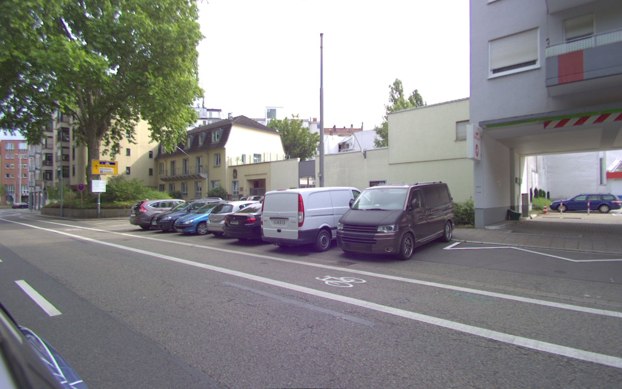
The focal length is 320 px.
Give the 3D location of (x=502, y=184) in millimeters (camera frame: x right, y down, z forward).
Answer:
(9153, -417, 15029)

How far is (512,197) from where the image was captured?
1664cm

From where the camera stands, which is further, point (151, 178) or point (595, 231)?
point (151, 178)

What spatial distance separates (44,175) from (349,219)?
62.2 metres

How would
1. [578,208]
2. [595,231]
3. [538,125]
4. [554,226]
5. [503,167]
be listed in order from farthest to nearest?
[578,208]
[503,167]
[554,226]
[538,125]
[595,231]

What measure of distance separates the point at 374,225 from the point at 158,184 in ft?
162

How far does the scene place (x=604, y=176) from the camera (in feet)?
133

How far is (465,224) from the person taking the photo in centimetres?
1318

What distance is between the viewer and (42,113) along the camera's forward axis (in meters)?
34.6

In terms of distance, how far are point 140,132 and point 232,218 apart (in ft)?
148

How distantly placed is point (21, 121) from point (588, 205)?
56.4 m

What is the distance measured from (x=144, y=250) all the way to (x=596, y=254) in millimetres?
12376

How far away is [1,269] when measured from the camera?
7.09m

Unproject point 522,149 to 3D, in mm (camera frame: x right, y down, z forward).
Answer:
(11703, -2310, 17508)

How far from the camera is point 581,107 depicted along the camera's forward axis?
10.1 meters

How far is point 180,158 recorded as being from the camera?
151 feet

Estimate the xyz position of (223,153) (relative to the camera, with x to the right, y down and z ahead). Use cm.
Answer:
(-1000, -467, 3925)

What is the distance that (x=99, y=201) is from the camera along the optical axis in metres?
29.8

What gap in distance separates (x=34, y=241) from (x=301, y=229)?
10980 millimetres

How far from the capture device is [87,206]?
29.5 metres

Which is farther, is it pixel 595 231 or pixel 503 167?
pixel 503 167

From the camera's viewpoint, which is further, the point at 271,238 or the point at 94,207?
the point at 94,207

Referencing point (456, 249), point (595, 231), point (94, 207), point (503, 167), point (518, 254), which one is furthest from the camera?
point (94, 207)
